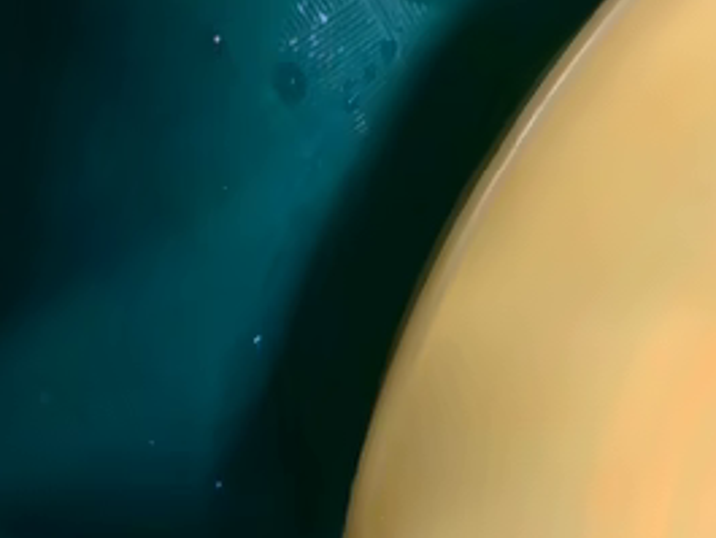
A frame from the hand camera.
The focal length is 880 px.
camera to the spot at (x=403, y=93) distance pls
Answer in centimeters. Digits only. 9.0
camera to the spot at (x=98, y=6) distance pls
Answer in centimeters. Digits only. 8.0
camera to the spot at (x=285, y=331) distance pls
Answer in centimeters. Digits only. 9.3
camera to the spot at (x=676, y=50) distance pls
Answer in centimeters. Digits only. 9.5
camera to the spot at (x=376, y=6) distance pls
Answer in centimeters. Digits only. 8.7
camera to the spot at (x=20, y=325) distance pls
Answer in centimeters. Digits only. 8.7
